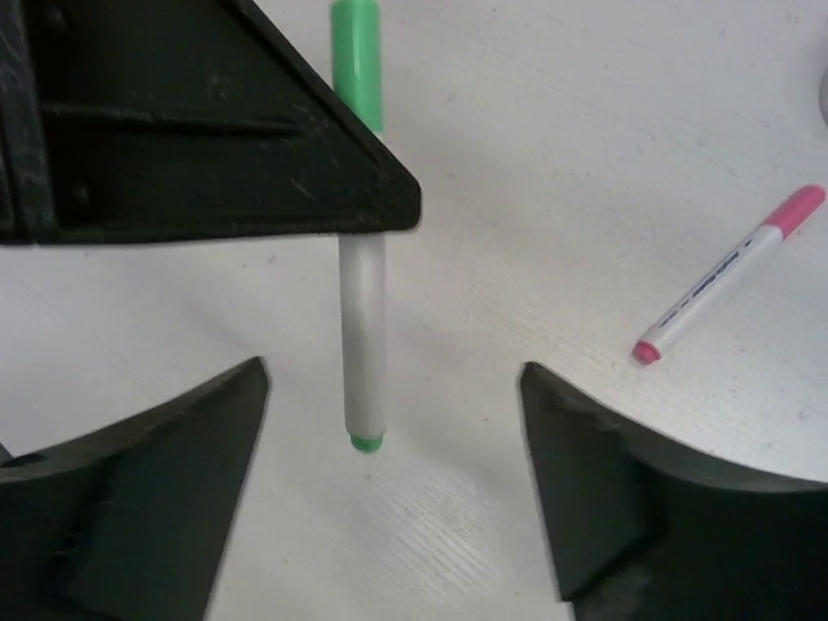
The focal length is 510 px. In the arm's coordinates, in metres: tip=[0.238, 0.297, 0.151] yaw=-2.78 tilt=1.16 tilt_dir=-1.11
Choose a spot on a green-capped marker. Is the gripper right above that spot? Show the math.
Green-capped marker: at (355, 18)
Spot straight below the gripper: (392, 374)
Gap right in the picture ≈ 0.003 m
Gap up in the picture ≈ 0.077 m
Picture right, in the arm's axes = (cos(yaw), sin(yaw)) = (cos(-2.78), sin(-2.78)) = (-0.935, -0.354)
Picture up, in the arm's axes = (-sin(yaw), cos(yaw)) = (0.354, -0.935)
Move = gap right · picture right + gap up · picture up = 0.003 · (-0.935, -0.354) + 0.077 · (0.354, -0.935) = (0.024, -0.073) m
Target = tip + move = (0.238, 0.297) + (0.024, -0.073) = (0.262, 0.224) m
Length of the move = √(0.024² + (-0.073)²) = 0.077 m
Lined up (within 0.02 m)? 0.077 ≥ 0.02, so no
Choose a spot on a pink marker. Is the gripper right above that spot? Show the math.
Pink marker: at (677, 322)
Spot straight below the gripper: (392, 374)
Gap right in the picture ≈ 0.113 m
Gap up in the picture ≈ 0.042 m
Picture right, in the arm's axes = (cos(yaw), sin(yaw)) = (cos(-2.78), sin(-2.78)) = (-0.935, -0.354)
Picture up, in the arm's axes = (-sin(yaw), cos(yaw)) = (0.354, -0.935)
Move = gap right · picture right + gap up · picture up = 0.113 · (-0.935, -0.354) + 0.042 · (0.354, -0.935) = (-0.091, -0.079) m
Target = tip + move = (0.238, 0.297) + (-0.091, -0.079) = (0.147, 0.218) m
Length of the move = √((-0.091)² + (-0.079)²) = 0.121 m
Lined up (within 0.02 m)? 0.121 ≥ 0.02, so no
